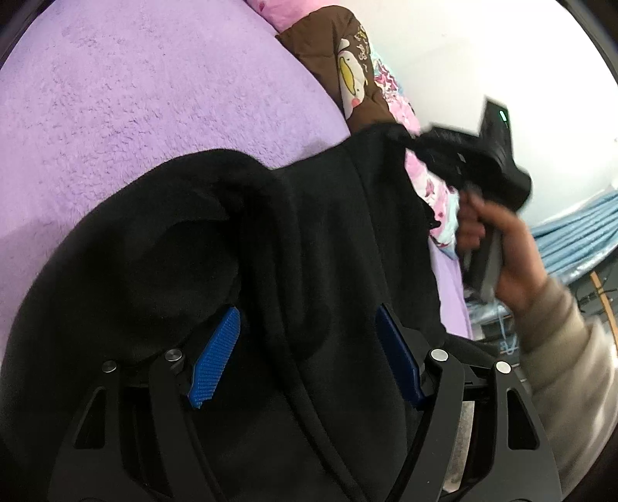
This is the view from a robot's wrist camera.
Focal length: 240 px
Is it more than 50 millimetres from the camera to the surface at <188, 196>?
Yes.
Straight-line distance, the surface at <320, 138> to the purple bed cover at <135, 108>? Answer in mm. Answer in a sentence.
The straight-line distance between the surface at <320, 138> and the purple bed cover at <135, 108> is 280 millimetres.
